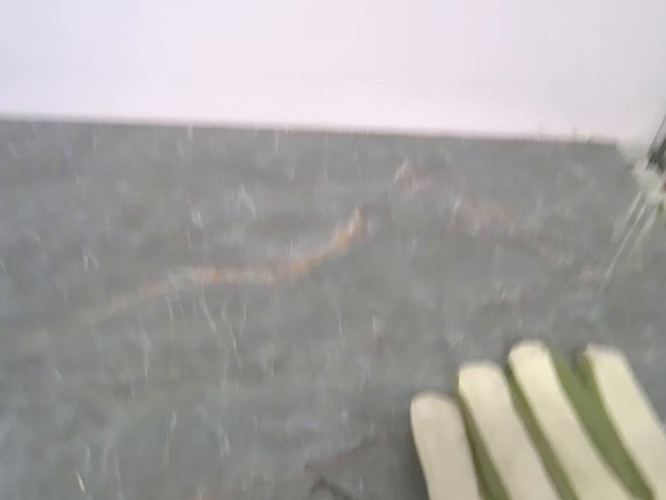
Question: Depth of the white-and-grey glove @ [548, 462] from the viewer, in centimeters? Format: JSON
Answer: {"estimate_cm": 26}

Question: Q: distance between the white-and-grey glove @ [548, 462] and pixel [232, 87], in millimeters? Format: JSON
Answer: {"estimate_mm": 361}

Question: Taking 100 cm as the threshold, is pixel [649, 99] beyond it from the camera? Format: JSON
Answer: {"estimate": false}

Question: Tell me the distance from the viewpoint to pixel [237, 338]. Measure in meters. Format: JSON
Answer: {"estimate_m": 0.31}

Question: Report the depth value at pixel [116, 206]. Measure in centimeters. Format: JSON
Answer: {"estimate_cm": 39}

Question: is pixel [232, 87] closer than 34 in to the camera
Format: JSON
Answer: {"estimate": true}

